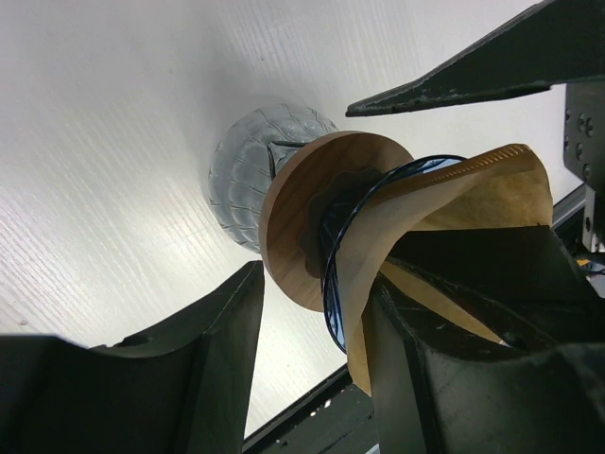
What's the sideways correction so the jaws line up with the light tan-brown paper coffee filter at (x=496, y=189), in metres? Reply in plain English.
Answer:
The off-center distance of the light tan-brown paper coffee filter at (x=496, y=189) from the gripper centerline is 0.077 meters to the right.
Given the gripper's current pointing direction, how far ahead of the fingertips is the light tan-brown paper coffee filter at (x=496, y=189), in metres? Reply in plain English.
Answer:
The forward offset of the light tan-brown paper coffee filter at (x=496, y=189) from the gripper's fingertips along the gripper's axis is 0.030 meters.
